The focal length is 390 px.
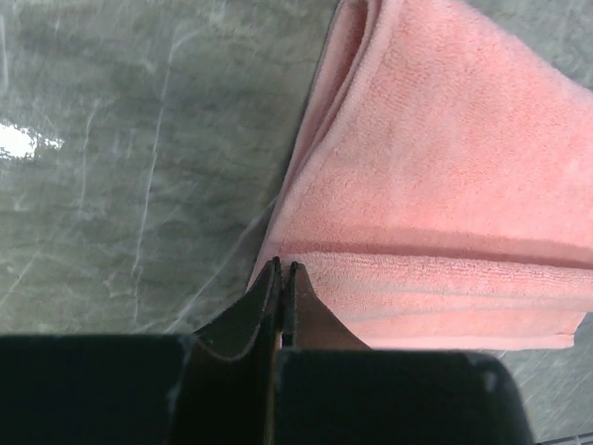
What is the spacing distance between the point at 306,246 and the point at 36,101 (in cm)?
12.1

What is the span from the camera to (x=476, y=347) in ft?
0.967

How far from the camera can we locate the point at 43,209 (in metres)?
0.141

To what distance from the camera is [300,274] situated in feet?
0.423

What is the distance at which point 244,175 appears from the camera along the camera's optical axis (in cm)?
16.8

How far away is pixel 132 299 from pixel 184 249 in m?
0.032

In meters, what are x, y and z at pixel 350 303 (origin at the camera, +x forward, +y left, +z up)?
(0.202, -0.028, -0.042)

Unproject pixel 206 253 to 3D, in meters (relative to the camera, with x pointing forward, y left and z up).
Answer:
(0.176, 0.041, -0.014)

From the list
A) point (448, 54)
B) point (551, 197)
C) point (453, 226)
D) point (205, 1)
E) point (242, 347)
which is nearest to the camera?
point (242, 347)

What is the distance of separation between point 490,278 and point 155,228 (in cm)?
19.9

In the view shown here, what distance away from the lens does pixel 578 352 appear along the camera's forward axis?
423 mm

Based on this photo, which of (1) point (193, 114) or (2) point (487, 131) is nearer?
(1) point (193, 114)

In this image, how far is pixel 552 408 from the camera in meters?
0.467

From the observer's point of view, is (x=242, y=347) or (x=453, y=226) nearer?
(x=242, y=347)

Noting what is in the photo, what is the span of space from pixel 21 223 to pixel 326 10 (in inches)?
5.51

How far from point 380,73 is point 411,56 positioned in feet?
0.047

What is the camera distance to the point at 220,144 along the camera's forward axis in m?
0.158

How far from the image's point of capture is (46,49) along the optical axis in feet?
0.400

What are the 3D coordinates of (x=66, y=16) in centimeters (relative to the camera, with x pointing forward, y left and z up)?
(12.1, 7.1, 6.4)

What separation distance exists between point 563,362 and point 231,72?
469 millimetres

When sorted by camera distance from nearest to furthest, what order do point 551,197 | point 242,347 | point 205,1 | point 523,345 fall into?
point 242,347
point 205,1
point 551,197
point 523,345

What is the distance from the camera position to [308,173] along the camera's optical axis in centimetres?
16.8

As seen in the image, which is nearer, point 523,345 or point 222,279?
point 222,279
